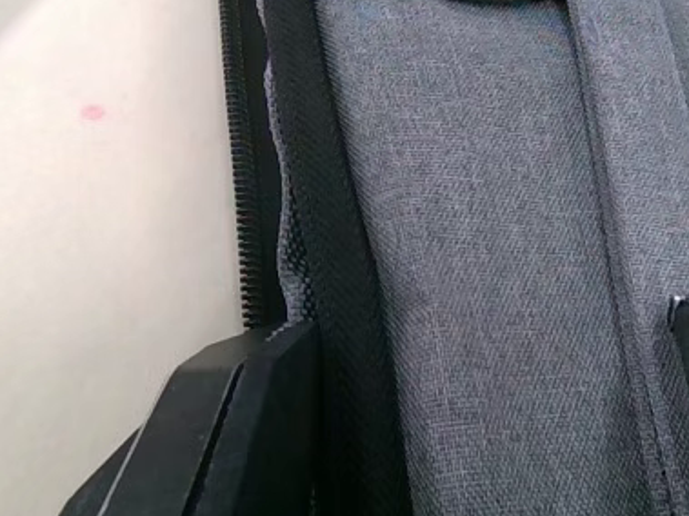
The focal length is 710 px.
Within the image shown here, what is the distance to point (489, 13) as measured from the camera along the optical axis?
4.92 inches

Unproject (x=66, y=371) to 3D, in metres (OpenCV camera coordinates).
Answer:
(-0.041, 0.017, 0.110)

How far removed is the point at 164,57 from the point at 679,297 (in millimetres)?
105

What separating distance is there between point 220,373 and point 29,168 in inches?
2.81

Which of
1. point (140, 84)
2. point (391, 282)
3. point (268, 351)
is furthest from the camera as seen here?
point (140, 84)

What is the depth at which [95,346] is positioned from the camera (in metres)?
0.113

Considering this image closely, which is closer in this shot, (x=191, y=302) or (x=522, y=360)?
(x=522, y=360)

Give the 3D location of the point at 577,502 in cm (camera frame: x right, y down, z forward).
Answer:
(3.0, 3.2, 9.0)

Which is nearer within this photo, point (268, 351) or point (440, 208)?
point (268, 351)

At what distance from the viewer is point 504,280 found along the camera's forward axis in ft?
0.332

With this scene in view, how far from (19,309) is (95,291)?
1.1cm

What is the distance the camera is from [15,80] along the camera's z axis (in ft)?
0.445

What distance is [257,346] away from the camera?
0.081m

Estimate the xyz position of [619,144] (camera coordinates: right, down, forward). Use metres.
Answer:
(0.044, -0.018, 0.111)

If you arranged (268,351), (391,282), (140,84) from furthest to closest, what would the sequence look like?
1. (140,84)
2. (391,282)
3. (268,351)

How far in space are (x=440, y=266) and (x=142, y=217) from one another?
54 millimetres

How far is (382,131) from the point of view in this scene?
4.30 inches

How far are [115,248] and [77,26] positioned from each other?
51 mm

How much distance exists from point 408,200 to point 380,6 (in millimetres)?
39

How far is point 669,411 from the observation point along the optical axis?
91 mm

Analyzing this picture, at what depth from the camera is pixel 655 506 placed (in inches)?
3.50

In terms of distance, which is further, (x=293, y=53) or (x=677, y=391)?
(x=293, y=53)

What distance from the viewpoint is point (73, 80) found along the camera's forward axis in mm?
138
